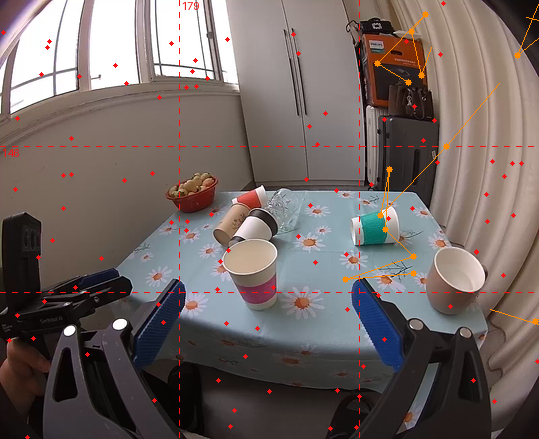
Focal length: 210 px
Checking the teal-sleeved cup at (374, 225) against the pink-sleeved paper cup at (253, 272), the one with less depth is the pink-sleeved paper cup.
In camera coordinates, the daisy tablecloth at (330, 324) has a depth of 10 inches.
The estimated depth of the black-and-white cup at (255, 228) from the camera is 16 inches.
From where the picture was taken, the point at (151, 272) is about 16 inches away.
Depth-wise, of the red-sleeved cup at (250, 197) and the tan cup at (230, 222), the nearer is the tan cup.
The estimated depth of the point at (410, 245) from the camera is 14 inches.
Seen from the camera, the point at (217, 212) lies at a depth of 24 inches.
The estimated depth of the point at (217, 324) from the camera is 11 inches.
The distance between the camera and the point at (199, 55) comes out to 42 inches.
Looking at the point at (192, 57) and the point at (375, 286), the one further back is the point at (192, 57).
